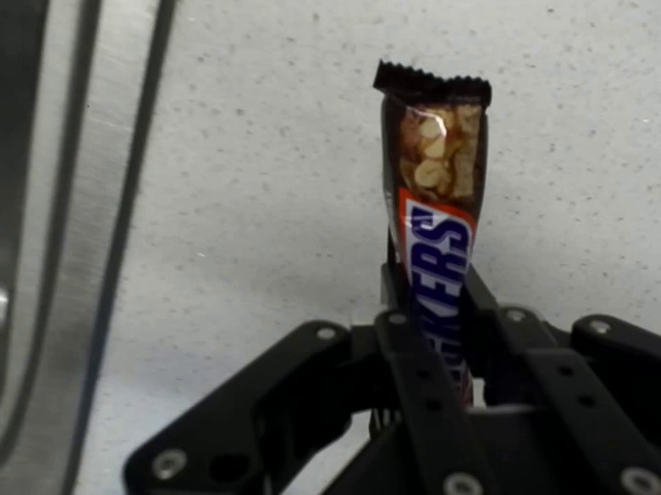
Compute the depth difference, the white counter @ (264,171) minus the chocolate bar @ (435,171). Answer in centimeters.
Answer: 10.5 centimetres.
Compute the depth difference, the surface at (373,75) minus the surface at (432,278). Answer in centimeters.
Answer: 8.2 centimetres.
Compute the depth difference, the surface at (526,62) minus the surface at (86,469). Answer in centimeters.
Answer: -7.9 centimetres.
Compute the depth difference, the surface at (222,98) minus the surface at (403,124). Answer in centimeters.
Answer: 9.2 centimetres.
